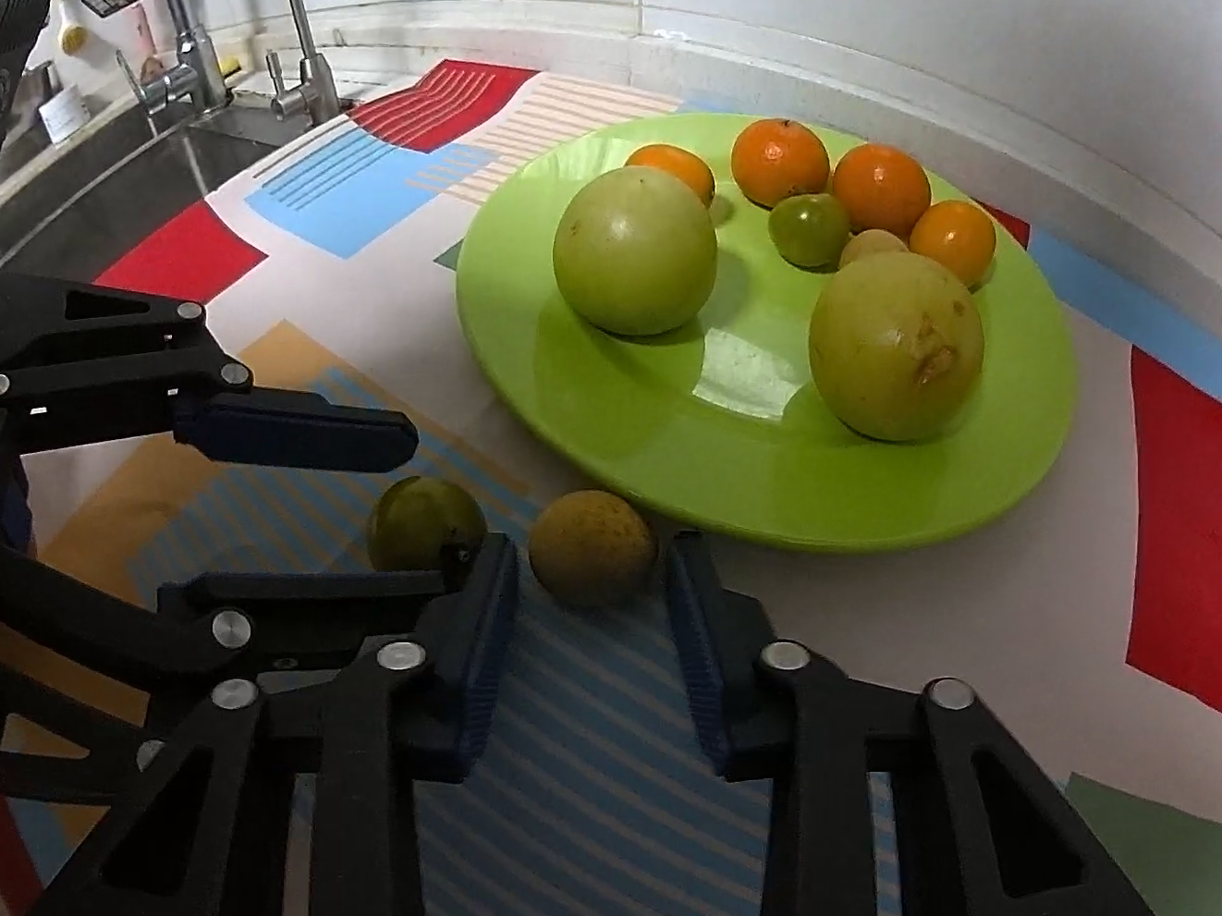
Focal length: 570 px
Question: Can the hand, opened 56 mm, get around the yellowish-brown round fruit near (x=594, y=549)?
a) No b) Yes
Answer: b) Yes

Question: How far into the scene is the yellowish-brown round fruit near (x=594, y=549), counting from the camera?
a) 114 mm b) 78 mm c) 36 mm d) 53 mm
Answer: a) 114 mm

